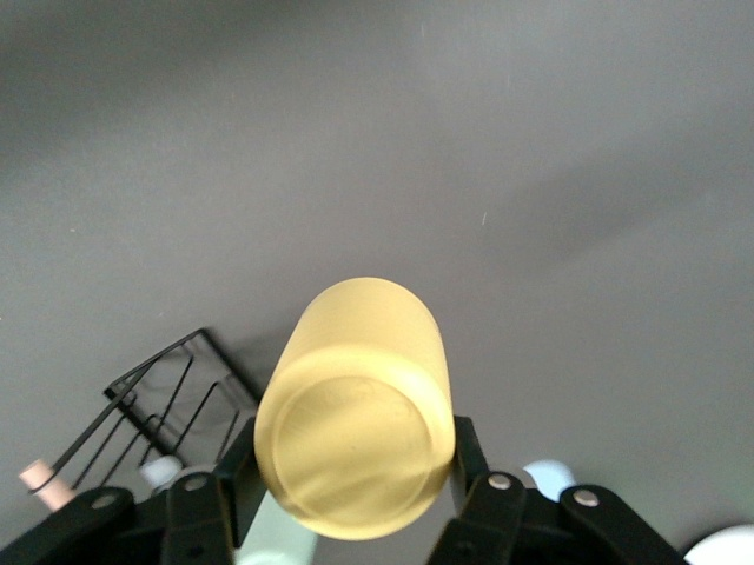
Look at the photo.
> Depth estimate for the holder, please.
The holder sits about 48.6 cm away.
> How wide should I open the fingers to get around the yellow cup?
Close to 5.5 cm.
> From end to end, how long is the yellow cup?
Roughly 9.3 cm.
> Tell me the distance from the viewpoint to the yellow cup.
I'd estimate 12.6 cm.
